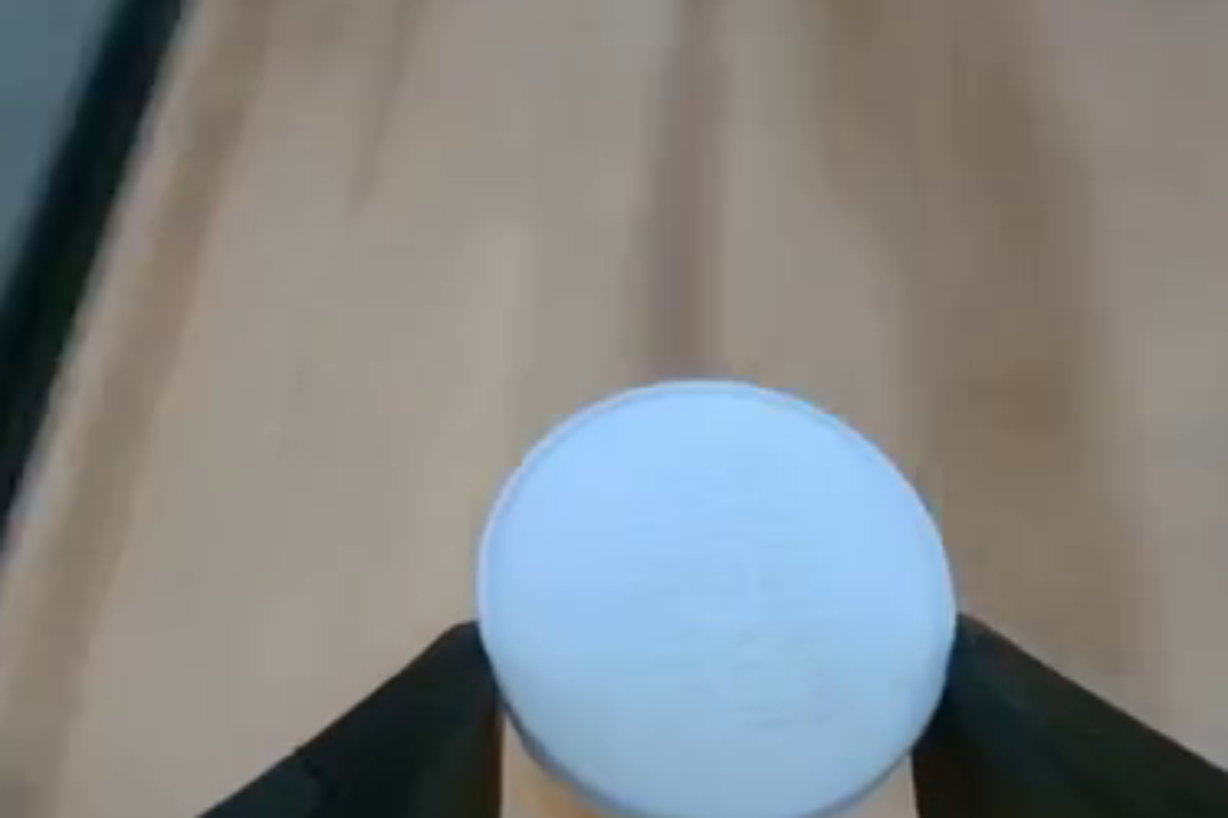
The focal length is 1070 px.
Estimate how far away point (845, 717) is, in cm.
8.8
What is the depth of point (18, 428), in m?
0.23
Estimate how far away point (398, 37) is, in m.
0.28
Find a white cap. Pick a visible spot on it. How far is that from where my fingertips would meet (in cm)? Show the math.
Where the fingertips would meet: at (690, 664), depth ≈ 10.9 cm
White cap: at (717, 583), depth ≈ 9.3 cm
Ahead = object depth - fingertip depth = 9.3 - 10.9 = -1.6 cm
Right of the fingertips ≈ 0.1 cm
Down from the fingertips ≈ -1.0 cm
Total distance = √(ahead² + right² + down²) = √((-1.6)² + 0.1² + (-1.0)²) = 1.9 cm
